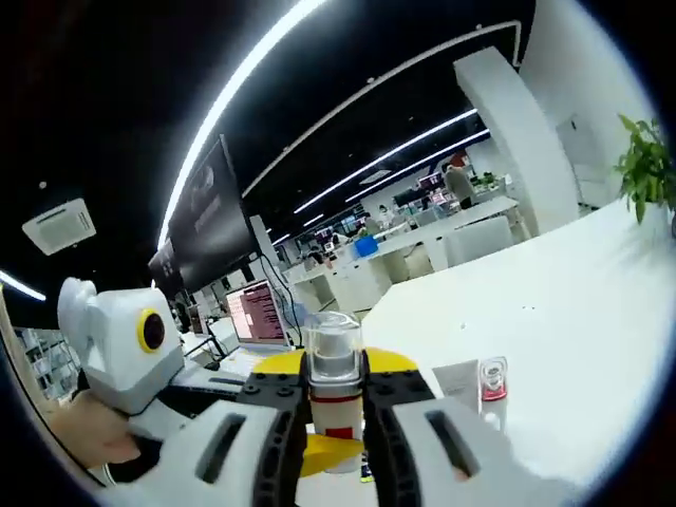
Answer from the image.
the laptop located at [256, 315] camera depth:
2 ft
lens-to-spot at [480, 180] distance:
14 ft
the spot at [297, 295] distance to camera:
12 ft
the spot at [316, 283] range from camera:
14 ft
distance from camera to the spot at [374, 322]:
3 ft
